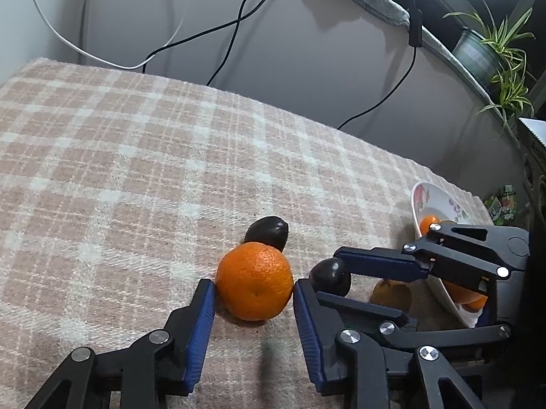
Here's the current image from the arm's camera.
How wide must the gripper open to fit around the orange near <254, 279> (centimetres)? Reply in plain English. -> The orange near <254, 279> measures 3.4 centimetres across.
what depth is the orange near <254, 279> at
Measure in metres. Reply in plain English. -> From the viewpoint of this photo, the orange near <254, 279> is 0.110 metres away.
